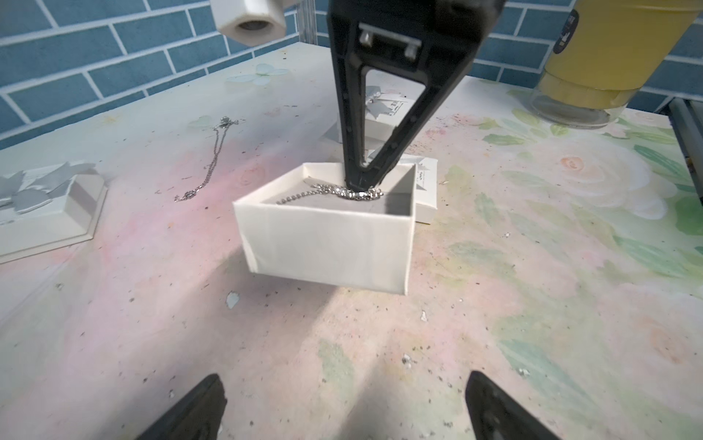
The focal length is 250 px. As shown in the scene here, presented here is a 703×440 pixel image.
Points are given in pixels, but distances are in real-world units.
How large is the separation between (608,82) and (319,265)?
42.1 cm

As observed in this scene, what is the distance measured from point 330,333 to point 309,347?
0.052 ft

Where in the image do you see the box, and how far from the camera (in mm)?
[331, 244], 87 mm

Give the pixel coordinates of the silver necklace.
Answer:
(343, 191)

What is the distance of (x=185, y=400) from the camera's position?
79 millimetres

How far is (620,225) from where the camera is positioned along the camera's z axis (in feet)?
0.738

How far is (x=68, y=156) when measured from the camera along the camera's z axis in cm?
29.6

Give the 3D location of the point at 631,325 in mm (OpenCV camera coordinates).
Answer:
(196, 56, 167)

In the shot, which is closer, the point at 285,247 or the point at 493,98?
the point at 285,247

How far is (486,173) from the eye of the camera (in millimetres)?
271

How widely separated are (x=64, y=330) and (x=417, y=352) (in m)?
0.233

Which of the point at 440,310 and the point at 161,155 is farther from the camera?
the point at 161,155

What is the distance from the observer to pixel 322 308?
0.567 ft

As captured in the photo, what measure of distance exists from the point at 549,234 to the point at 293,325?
0.228 m

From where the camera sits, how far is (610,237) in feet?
0.707

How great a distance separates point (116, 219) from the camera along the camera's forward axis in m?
0.229

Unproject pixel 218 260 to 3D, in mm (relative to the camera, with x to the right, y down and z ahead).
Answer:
(-101, 19, 199)

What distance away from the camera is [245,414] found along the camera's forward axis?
0.134m

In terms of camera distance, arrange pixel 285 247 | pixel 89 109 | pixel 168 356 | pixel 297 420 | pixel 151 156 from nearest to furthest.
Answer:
1. pixel 285 247
2. pixel 297 420
3. pixel 168 356
4. pixel 151 156
5. pixel 89 109
